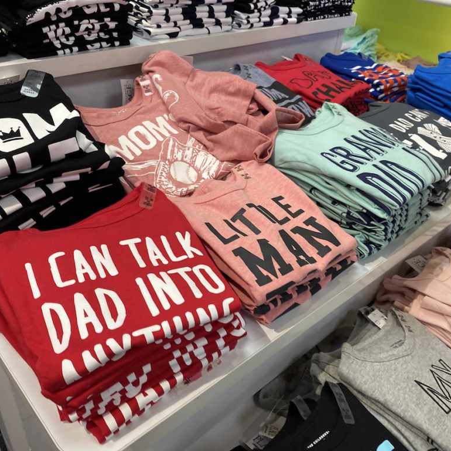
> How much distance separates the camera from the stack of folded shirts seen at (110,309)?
0.543 metres
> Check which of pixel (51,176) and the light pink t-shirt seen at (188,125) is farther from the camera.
the light pink t-shirt seen at (188,125)
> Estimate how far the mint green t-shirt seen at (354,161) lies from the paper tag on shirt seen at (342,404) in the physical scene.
0.316 metres
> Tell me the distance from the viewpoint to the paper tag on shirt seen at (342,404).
0.717 metres
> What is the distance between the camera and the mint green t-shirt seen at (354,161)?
0.742 metres
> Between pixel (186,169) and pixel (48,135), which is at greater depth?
pixel (186,169)
